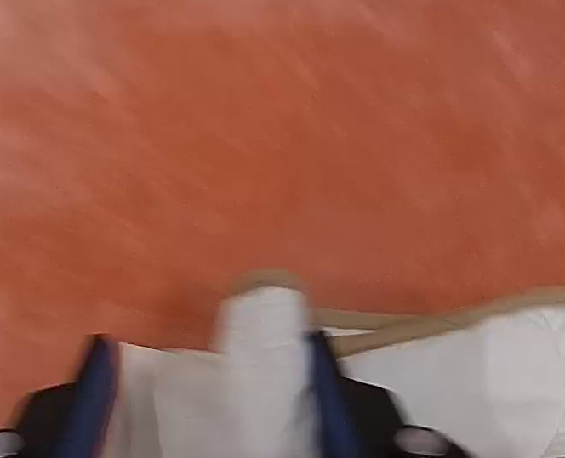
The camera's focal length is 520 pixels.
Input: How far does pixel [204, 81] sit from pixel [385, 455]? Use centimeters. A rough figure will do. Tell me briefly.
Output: 20cm
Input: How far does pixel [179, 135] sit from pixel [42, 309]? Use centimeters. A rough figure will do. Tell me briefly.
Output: 9cm
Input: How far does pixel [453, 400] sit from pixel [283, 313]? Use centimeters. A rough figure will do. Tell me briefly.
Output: 7cm
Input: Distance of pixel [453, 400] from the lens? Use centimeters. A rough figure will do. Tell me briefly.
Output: Close to 15cm.
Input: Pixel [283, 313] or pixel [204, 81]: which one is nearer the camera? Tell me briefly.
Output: Pixel [283, 313], it seems.
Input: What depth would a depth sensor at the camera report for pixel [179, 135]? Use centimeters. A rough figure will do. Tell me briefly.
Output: It's 22cm away.
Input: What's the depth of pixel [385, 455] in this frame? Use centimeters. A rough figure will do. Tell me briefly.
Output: Somewhere near 8cm.
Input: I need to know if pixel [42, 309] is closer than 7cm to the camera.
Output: Nope
